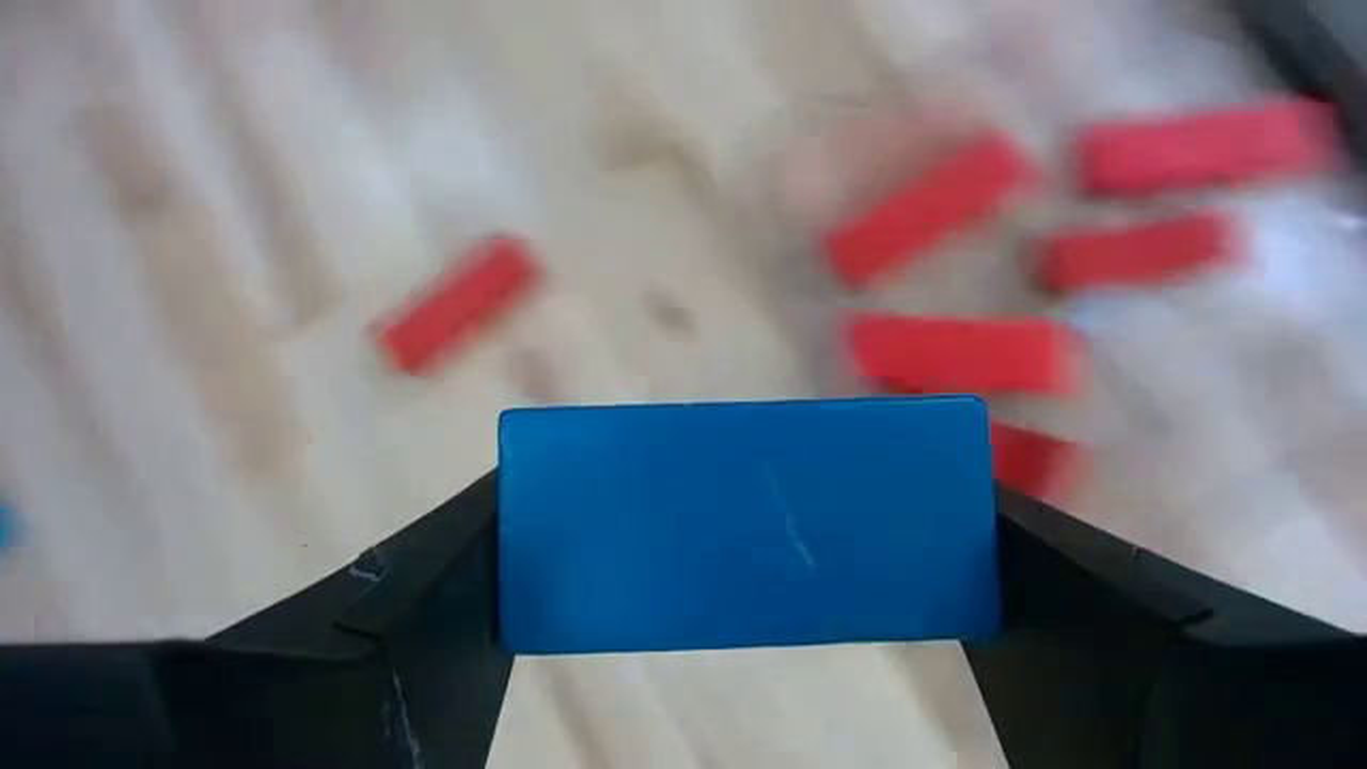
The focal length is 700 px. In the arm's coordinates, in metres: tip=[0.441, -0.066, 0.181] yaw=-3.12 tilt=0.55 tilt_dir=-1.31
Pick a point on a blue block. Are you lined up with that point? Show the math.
Blue block: pixel (748, 524)
Spot straight below the gripper: (746, 497)
Offset right in the image ≈ 0.002 m
Offset up in the image ≈ -0.003 m
Image right, in the arm's axes = (cos(yaw), sin(yaw)) = (cos(-3.12), sin(-3.12)) = (-1.000, -0.022)
Image up, in the arm's axes = (-sin(yaw), cos(yaw)) = (0.022, -1.000)
Move = offset right × image right + offset up × image up = 0.002 × (-1.000, -0.022) + (-0.003) × (0.022, -1.000) = (-0.002, 0.003) m
Target = tip + move = (0.441, -0.066) + (-0.002, 0.003) = (0.439, -0.063) m
Length of the move = √((-0.002)² + 0.003²) = 0.004 m
Lined up (within 0.02 m)? 0.004 < 0.02, so yes
